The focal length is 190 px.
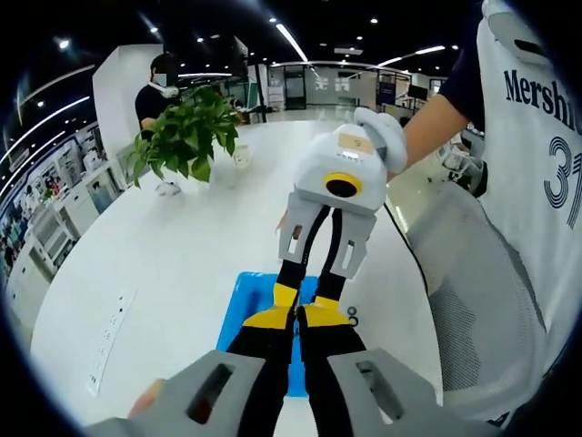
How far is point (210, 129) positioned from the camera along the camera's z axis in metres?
0.451

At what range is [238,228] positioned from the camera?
0.437 metres

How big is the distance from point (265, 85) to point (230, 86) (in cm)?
108.6

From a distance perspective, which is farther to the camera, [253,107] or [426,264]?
[253,107]

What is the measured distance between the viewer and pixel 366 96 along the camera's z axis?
15.196 ft

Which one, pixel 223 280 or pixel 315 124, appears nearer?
pixel 223 280

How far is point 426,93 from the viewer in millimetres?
3065

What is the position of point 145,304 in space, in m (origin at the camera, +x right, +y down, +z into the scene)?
(-0.292, 0.167, 0.266)

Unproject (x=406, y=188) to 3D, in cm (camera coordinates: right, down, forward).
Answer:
(135.6, -38.4, 200.5)

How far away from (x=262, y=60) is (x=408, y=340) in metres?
6.687

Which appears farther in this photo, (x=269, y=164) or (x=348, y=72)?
(x=348, y=72)

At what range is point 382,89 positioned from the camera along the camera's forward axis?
4.286 metres

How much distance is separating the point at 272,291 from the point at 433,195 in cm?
233.5

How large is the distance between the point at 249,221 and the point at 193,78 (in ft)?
20.991

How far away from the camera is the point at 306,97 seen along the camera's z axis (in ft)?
16.667

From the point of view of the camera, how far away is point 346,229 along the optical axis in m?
0.168

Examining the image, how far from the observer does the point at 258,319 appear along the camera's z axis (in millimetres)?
91

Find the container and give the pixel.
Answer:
[243, 315]
